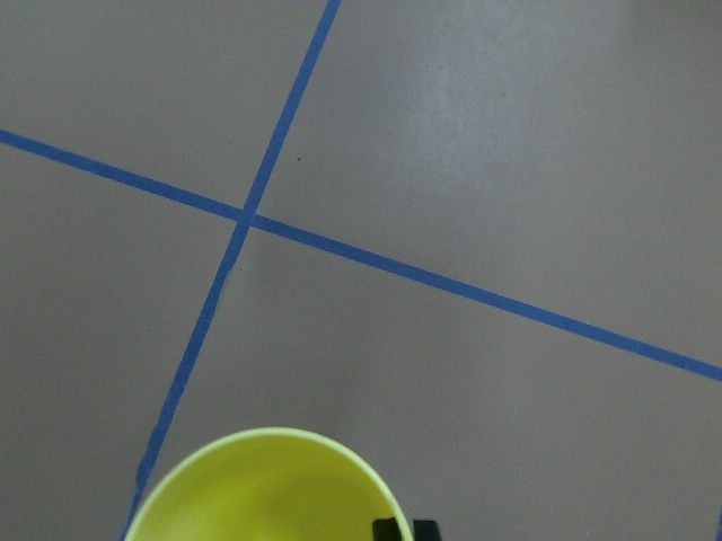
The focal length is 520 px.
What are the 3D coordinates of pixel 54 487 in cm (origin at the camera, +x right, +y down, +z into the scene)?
(-20.8, 14.9, 35.2)

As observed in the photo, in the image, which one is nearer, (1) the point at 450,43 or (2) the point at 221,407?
(2) the point at 221,407

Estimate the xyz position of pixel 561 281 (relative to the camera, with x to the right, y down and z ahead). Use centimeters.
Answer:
(15.3, 1.0, 39.8)

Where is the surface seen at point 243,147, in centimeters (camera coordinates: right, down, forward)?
(-9.0, -9.3, 39.7)

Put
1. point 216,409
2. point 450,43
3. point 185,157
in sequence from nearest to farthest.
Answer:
point 216,409, point 185,157, point 450,43

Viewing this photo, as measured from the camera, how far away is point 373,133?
1.328 ft

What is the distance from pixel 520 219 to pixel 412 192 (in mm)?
87

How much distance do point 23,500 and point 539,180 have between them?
1.432 ft

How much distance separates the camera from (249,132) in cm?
39.9

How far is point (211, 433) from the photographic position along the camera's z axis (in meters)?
0.364

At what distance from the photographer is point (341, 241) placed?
15.38 inches

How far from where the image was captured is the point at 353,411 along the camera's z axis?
373 millimetres

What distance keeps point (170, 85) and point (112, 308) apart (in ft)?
0.574

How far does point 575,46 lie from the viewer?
42.7 centimetres

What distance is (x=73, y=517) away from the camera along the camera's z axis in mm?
350

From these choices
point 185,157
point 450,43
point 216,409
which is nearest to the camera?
point 216,409

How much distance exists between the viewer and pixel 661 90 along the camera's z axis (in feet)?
1.400

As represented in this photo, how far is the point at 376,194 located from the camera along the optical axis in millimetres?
398

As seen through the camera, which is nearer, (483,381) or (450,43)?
(483,381)

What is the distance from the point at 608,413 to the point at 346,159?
0.898ft

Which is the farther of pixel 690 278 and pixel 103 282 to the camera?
pixel 690 278

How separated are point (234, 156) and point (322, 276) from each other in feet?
0.374

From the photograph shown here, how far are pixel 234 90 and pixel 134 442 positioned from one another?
268 mm
